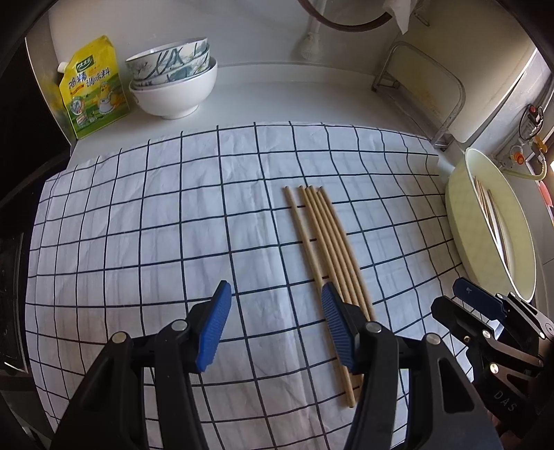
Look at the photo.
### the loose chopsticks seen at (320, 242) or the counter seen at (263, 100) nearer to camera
The loose chopsticks.

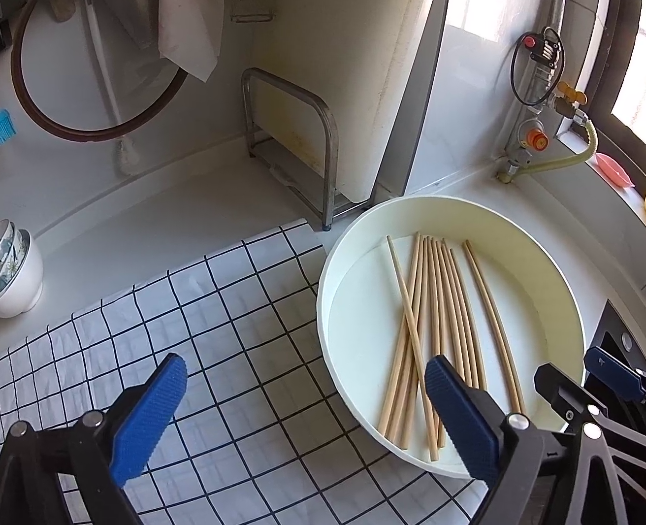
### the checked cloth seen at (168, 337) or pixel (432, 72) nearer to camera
Pixel (432, 72).

